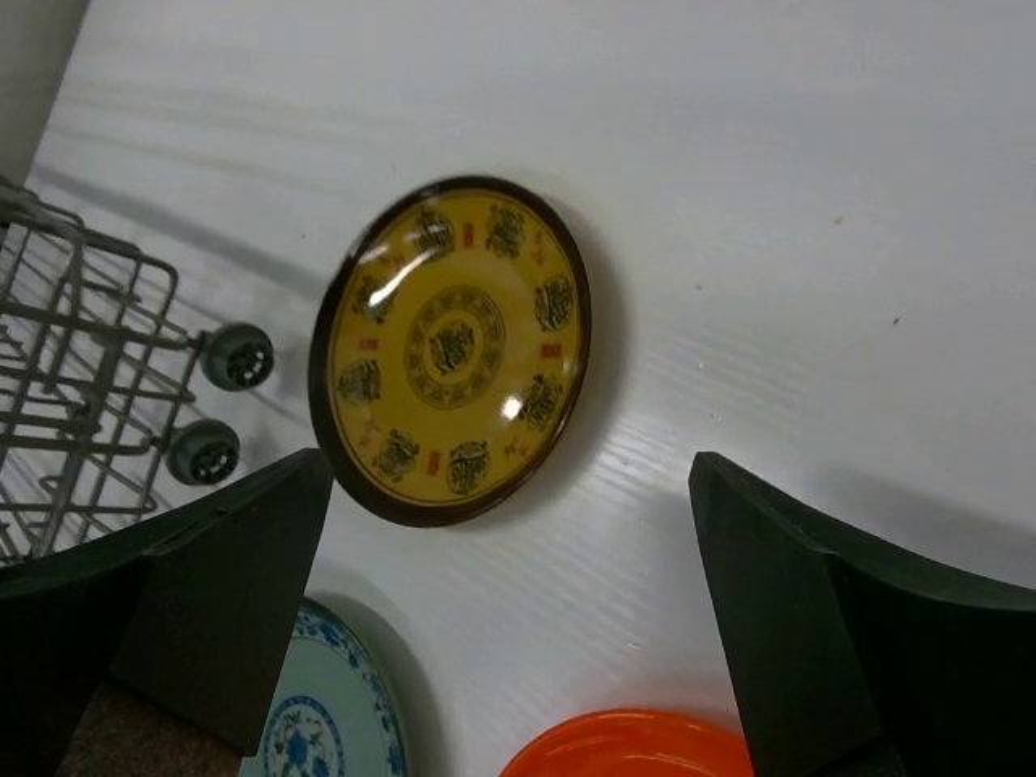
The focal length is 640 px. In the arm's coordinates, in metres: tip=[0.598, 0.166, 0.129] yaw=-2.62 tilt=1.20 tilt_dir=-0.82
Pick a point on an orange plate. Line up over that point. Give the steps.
Orange plate: at (620, 743)
Spot straight below the gripper: (644, 498)
Gap right in the image ~ -0.008 m
Gap up in the image ~ -0.078 m
Image right, in the arm's axes = (cos(yaw), sin(yaw)) = (cos(-2.62), sin(-2.62)) = (-0.867, -0.498)
Image up, in the arm's axes = (-sin(yaw), cos(yaw)) = (0.498, -0.867)
Move = gap right * image right + gap up * image up = -0.008 * (-0.867, -0.498) + (-0.078) * (0.498, -0.867) = (-0.032, 0.072) m
New position = tip + move = (0.598, 0.166) + (-0.032, 0.072) = (0.566, 0.238) m
Length of the move = sqrt((-0.032)**2 + 0.072**2) = 0.079 m
Already lined up (within 0.02 m)? 0.079 >= 0.02, so no
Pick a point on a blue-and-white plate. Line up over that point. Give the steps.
Blue-and-white plate: at (332, 727)
Spot straight below the gripper: (644, 498)
Gap right in the image ~ -0.151 m
Gap up in the image ~ -0.094 m
Image right, in the arm's axes = (cos(yaw), sin(yaw)) = (cos(-2.62), sin(-2.62)) = (-0.867, -0.498)
Image up, in the arm's axes = (-sin(yaw), cos(yaw)) = (0.498, -0.867)
Move = gap right * image right + gap up * image up = -0.151 * (-0.867, -0.498) + (-0.094) * (0.498, -0.867) = (0.084, 0.157) m
New position = tip + move = (0.598, 0.166) + (0.084, 0.157) = (0.682, 0.323) m
Length of the move = sqrt(0.084**2 + 0.157**2) = 0.178 m
Already lined up (within 0.02 m)? 0.178 >= 0.02, so no
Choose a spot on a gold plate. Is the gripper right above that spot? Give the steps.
Gold plate: at (450, 339)
Spot straight below the gripper: (644, 498)
Gap right in the image ~ -0.084 m
Gap up in the image ~ 0.073 m
Image right, in the arm's axes = (cos(yaw), sin(yaw)) = (cos(-2.62), sin(-2.62)) = (-0.867, -0.498)
Image up, in the arm's axes = (-sin(yaw), cos(yaw)) = (0.498, -0.867)
Move = gap right * image right + gap up * image up = -0.084 * (-0.867, -0.498) + 0.073 * (0.498, -0.867) = (0.109, -0.021) m
New position = tip + move = (0.598, 0.166) + (0.109, -0.021) = (0.707, 0.145) m
Length of the move = sqrt(0.109**2 + (-0.021)**2) = 0.111 m
Lined up (within 0.02 m)? 0.111 >= 0.02, so no
